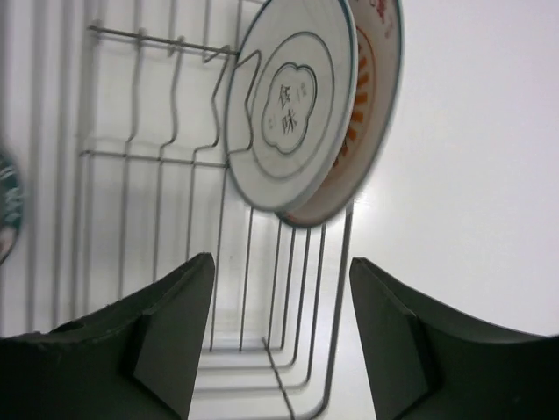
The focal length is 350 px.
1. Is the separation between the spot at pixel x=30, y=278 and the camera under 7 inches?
no
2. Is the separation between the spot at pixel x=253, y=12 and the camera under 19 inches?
yes
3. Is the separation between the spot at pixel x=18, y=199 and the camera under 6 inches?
no
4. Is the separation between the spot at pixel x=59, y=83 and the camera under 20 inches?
yes
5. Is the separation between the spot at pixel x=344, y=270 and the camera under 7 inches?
no
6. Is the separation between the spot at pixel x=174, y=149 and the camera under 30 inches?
yes
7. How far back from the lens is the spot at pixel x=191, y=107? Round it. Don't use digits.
fourteen inches
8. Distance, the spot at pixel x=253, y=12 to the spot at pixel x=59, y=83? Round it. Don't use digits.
eight inches
